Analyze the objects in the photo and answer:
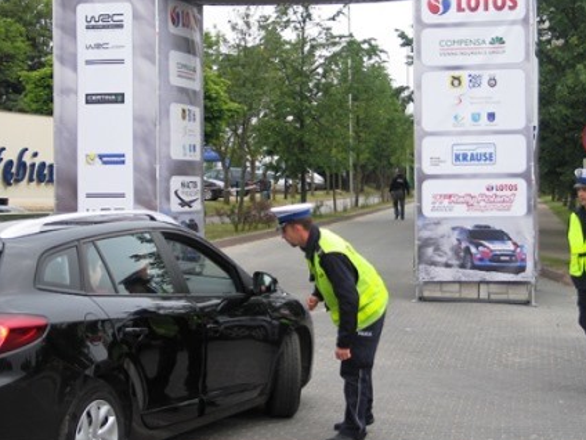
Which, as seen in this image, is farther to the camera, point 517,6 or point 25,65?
point 25,65

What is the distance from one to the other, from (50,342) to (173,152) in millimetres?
10174

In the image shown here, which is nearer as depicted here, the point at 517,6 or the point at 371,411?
the point at 371,411

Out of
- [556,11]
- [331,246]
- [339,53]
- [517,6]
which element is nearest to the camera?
[331,246]

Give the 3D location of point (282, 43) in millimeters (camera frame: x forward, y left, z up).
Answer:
(30908, 330, 5610)

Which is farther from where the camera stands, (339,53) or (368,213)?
(368,213)

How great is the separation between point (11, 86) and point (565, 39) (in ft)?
136

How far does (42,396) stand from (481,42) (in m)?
9.95

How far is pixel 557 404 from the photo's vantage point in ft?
25.0

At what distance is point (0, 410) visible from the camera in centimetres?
462

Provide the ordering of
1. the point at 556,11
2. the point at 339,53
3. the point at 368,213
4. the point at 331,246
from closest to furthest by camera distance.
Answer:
the point at 331,246 < the point at 556,11 < the point at 339,53 < the point at 368,213

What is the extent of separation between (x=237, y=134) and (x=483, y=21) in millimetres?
18533

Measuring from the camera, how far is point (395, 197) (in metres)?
34.8

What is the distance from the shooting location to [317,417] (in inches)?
285

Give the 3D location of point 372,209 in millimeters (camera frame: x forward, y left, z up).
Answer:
(45657, -3736, 487)

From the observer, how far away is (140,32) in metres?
14.4

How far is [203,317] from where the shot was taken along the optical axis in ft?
19.9

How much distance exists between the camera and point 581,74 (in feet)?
62.4

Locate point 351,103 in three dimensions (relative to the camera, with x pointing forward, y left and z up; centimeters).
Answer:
(3629, -220, 437)

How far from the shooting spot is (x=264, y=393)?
6.84 m

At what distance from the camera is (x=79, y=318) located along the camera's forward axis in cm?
505

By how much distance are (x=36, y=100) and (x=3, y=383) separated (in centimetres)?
3289

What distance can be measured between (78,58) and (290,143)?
17.7 m
